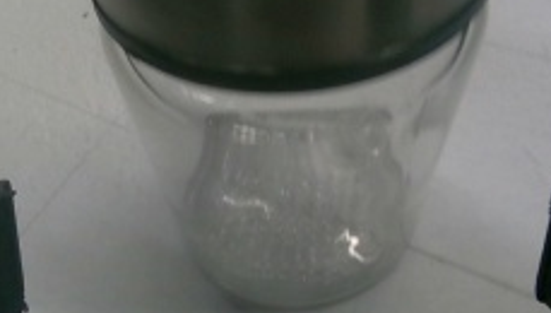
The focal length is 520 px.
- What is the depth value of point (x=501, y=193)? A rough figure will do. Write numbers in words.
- seventeen centimetres
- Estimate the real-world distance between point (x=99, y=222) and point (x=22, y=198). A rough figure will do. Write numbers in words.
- three centimetres
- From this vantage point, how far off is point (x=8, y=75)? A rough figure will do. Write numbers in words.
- twenty-one centimetres
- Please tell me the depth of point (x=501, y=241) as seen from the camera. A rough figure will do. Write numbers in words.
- sixteen centimetres
